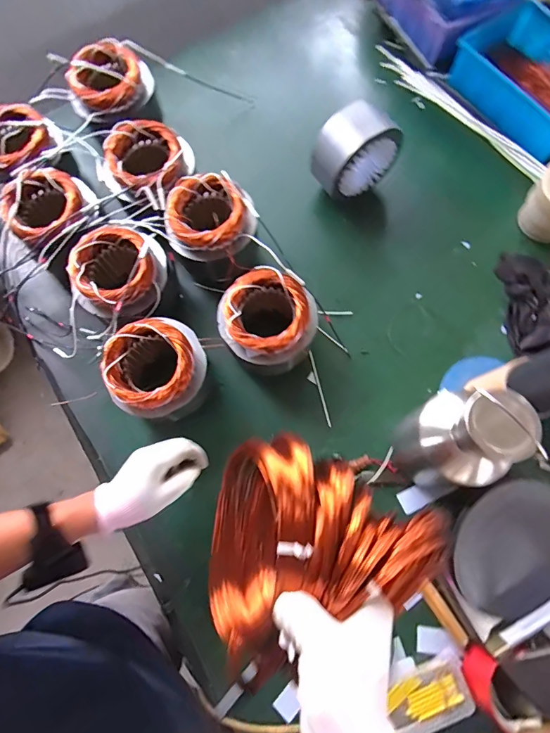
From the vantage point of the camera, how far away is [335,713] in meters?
0.24

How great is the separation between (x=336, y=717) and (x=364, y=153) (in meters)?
0.74

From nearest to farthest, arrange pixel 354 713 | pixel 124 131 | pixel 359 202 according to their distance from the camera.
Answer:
1. pixel 354 713
2. pixel 124 131
3. pixel 359 202

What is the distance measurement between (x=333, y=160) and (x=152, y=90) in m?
0.38

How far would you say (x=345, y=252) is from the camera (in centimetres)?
75.0

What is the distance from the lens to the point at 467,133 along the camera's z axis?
821 mm

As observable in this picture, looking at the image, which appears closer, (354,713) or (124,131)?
(354,713)

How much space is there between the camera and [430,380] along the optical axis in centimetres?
69.2

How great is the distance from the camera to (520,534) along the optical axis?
0.56 metres

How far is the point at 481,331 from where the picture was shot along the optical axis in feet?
2.34

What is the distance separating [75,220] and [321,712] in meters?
0.68

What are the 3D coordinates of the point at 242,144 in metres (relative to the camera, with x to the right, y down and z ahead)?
(-0.073, -0.506, 0.908)

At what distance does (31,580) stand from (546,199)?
96.9 cm

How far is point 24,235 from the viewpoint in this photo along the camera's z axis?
63.6cm

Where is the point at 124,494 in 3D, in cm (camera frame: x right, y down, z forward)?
(-18.3, 15.6, 48.3)

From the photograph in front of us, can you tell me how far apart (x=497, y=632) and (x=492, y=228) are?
0.67m

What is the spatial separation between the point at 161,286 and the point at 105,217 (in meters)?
0.15

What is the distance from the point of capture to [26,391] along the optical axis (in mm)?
1430

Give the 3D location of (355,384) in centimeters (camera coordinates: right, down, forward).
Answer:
(14.3, 3.2, 70.9)

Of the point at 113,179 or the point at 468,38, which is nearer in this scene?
the point at 113,179

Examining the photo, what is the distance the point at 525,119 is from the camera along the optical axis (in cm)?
77.6

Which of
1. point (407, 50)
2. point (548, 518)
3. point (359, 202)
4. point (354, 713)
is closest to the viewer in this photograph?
point (354, 713)

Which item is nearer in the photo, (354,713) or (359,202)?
(354,713)
